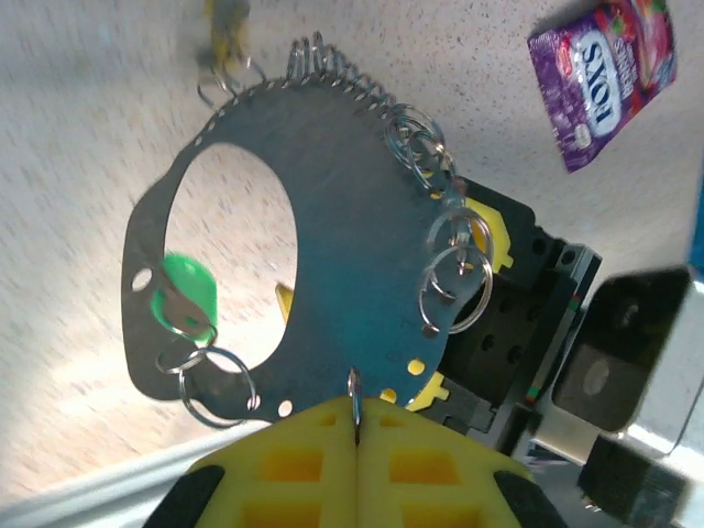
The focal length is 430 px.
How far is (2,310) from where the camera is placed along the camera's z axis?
0.252 m

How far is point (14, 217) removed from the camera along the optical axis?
9.61 inches

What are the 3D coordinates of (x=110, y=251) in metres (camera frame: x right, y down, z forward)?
(-0.153, -0.008, 0.270)

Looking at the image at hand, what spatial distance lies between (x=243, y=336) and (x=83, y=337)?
104mm

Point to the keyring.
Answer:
[485,295]

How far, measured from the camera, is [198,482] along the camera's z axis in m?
0.060

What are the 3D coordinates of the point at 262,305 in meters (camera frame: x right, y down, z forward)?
(-0.067, 0.031, 0.322)

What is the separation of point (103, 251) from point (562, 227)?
1.371ft

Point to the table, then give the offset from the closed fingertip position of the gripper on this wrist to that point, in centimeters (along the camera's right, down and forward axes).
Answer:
(89, 132), offset (-15.6, -11.1, 15.7)

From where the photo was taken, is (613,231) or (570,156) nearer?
(570,156)

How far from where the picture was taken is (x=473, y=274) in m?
0.131

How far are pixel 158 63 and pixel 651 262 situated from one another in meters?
0.579

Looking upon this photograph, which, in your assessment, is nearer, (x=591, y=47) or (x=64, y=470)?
(x=64, y=470)

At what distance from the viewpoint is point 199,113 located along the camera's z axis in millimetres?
273

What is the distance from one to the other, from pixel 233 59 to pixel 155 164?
84mm

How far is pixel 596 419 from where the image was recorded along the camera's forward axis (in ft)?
0.353

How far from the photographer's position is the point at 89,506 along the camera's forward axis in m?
0.304

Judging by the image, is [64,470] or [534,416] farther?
[64,470]

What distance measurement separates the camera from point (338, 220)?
125 mm
